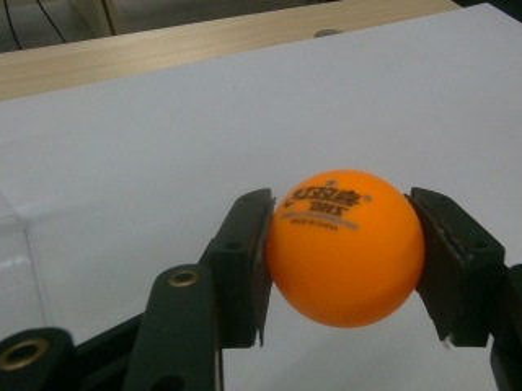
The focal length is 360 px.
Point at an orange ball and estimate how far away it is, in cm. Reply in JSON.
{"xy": [346, 240], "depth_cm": 6.8}
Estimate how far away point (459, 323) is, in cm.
6.7
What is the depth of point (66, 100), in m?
0.260
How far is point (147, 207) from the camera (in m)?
0.215
